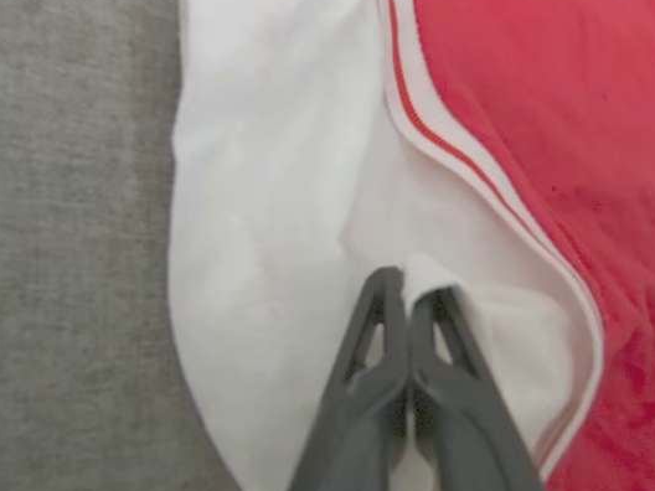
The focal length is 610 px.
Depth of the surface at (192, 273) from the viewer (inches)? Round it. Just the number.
4
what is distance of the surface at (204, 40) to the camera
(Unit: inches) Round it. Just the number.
5
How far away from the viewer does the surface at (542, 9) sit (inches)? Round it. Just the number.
8
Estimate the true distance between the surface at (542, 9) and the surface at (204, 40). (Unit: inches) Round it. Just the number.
6
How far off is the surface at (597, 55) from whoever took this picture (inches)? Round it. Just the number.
9
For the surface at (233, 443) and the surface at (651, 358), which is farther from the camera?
surface at (651, 358)
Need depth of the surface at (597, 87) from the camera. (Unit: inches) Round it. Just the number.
9
